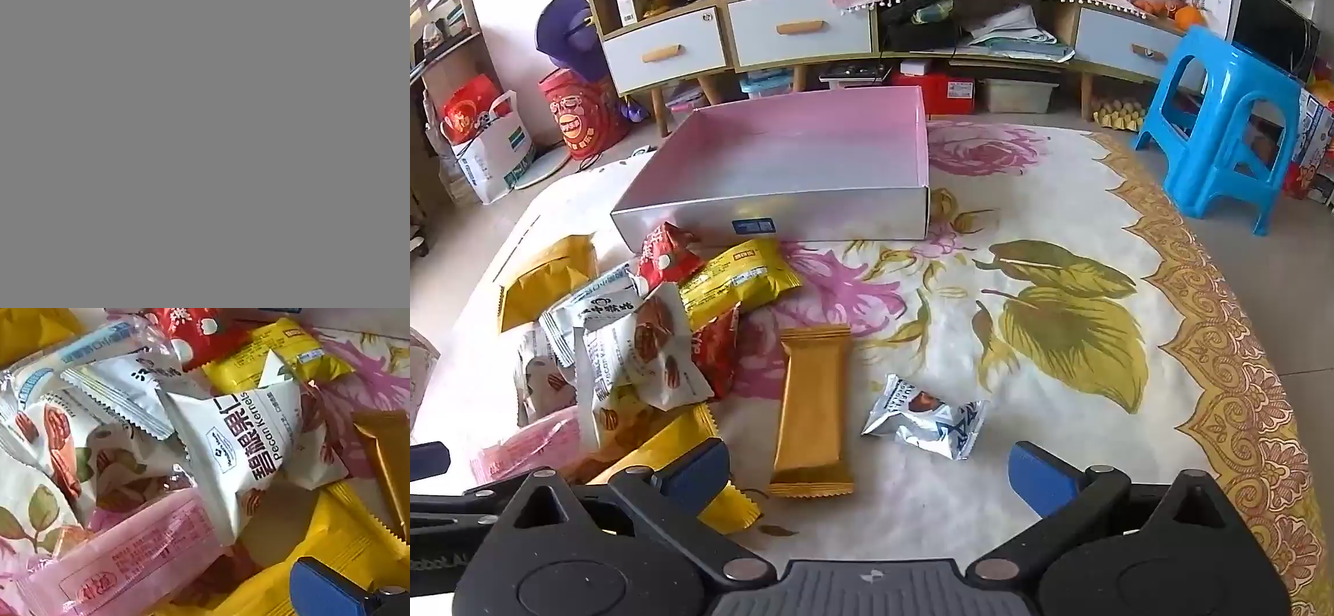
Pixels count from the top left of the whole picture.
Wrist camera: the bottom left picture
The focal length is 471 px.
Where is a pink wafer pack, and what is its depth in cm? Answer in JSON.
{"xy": [126, 567], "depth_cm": 18.3}
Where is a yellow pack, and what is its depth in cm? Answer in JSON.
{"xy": [271, 610], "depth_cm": 17.7}
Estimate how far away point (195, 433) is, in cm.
21.5
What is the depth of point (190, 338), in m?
0.281
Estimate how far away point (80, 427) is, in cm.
20.9
